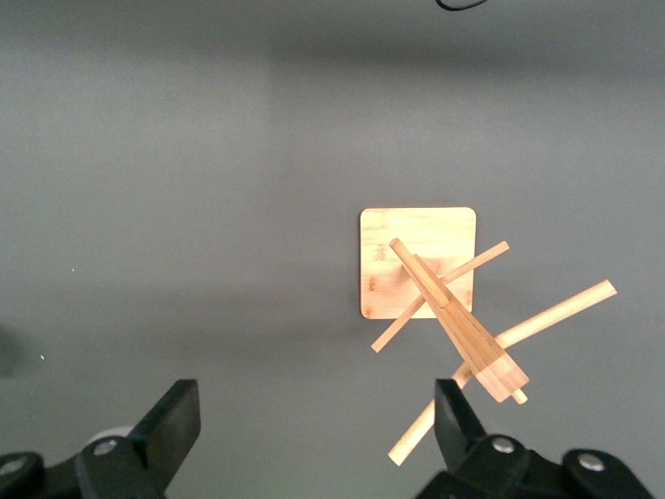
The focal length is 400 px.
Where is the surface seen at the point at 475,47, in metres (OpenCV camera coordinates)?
(0.187, -0.272, 0.532)

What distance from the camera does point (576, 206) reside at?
22.26 inches

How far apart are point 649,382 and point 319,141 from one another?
615mm

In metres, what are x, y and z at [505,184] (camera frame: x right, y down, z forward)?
(0.238, -0.093, 0.562)

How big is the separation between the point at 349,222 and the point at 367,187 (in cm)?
5.6

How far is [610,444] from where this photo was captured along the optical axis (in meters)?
0.626

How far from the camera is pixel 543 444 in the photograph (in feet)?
2.061

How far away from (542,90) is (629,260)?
0.901ft

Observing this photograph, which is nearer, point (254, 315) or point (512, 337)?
point (512, 337)

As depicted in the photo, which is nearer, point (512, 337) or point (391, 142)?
point (512, 337)

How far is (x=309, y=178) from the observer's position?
565 mm

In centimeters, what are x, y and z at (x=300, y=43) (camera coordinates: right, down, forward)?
(-4.7, -27.8, 53.5)

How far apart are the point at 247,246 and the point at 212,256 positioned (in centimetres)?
5.4

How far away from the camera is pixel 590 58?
0.532 metres

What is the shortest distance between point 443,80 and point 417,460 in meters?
0.571

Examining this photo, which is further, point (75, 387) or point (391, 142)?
point (75, 387)

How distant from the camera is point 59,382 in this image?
0.623m

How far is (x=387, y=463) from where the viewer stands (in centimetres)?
63.8

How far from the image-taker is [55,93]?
21.71 inches

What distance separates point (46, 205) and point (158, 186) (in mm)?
170

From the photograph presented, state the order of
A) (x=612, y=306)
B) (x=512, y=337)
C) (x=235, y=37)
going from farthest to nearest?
1. (x=612, y=306)
2. (x=235, y=37)
3. (x=512, y=337)

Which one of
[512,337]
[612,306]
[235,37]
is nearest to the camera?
[512,337]

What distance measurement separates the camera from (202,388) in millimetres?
622
